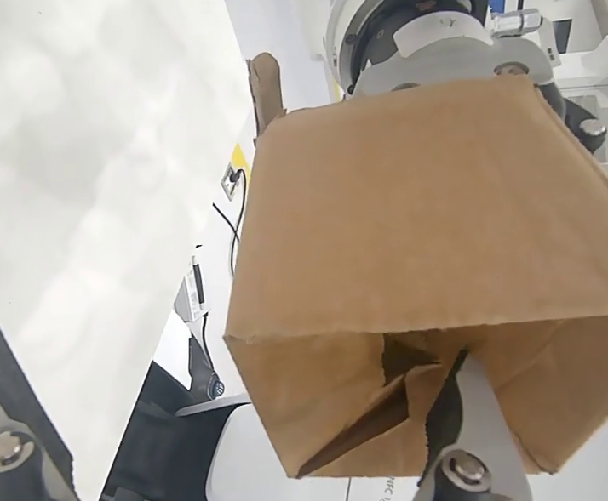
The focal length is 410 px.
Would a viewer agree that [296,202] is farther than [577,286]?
Yes

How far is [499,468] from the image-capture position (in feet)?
0.274

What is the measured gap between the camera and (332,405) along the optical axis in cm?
11.3

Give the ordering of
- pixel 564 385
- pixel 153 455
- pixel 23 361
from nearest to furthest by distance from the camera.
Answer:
pixel 564 385, pixel 23 361, pixel 153 455

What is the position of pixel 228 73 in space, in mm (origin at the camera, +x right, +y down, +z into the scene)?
(-99, -227, 567)

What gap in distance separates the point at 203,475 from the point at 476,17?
2.158ft

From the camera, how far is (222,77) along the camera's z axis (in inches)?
21.60

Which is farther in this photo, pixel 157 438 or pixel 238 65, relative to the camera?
pixel 157 438

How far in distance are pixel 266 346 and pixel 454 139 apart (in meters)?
0.069

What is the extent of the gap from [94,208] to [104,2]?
16.8cm

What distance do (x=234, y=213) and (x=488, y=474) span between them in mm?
1803

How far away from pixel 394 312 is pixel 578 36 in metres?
6.648

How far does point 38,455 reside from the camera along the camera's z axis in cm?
6.4

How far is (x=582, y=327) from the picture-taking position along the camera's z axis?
86mm

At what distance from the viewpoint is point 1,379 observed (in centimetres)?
7.5

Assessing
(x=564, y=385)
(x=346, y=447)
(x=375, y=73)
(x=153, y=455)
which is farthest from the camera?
(x=153, y=455)

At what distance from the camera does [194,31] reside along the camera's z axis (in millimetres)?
482

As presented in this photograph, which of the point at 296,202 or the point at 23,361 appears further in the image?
the point at 23,361

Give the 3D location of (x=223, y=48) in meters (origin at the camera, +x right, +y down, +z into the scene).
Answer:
(-0.102, -0.252, 0.552)

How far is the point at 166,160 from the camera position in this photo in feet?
1.415

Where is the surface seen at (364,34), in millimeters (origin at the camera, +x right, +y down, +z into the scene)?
(27, -99, 214)

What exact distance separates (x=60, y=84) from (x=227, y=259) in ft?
4.837

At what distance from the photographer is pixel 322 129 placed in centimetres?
12.5
